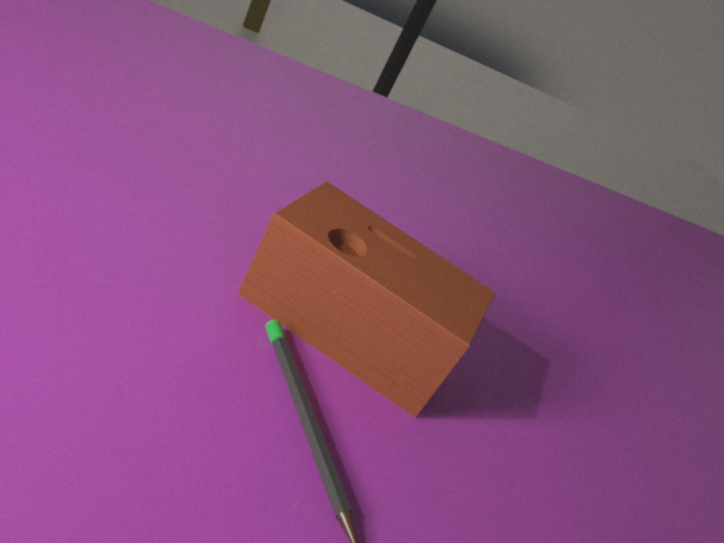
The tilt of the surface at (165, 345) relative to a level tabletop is 0°.
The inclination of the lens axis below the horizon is 31°.
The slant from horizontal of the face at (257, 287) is 90°.
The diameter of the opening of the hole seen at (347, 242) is 2 cm.
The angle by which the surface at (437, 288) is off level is 0°.
